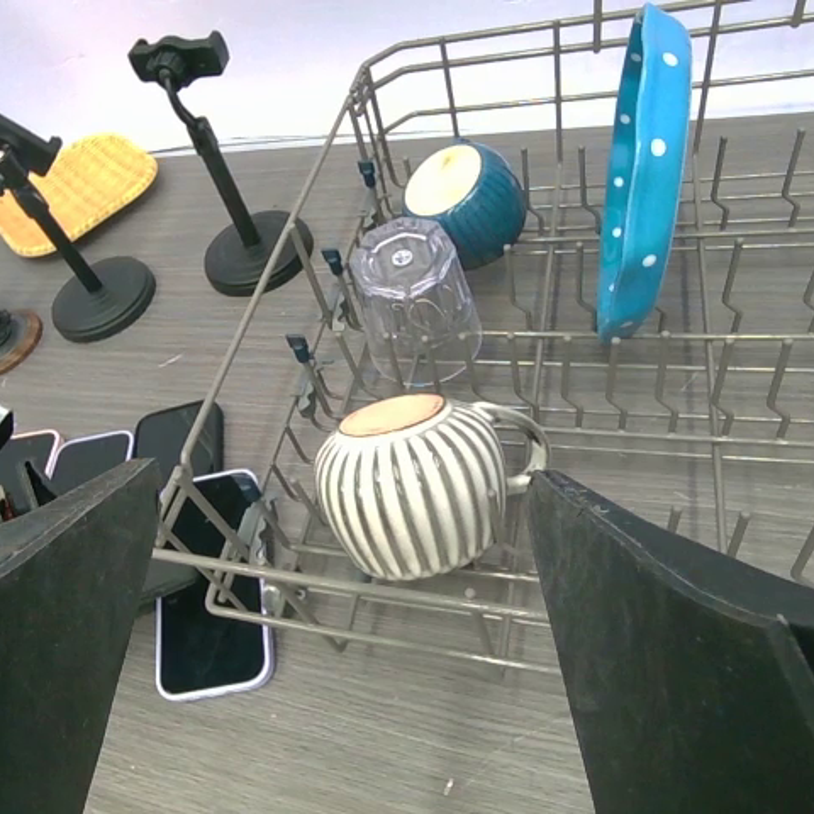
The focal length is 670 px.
[request] A mislabeled point sits on the striped mug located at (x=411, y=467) although it was supposed to mark the phone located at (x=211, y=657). Is the mistake an offset to the left or right?
[reply] right
[request] Using the usual image convention with the origin at the top-left corner, which has a greater row index: the phone or the striped mug?
[reply] the phone
[request] The gripper is over the phone and must go to the striped mug. Which way across the image should it move, left or right?
[reply] right
[request] Looking from the bottom of the picture upward, is the phone seen earlier than the striped mug?
[reply] yes
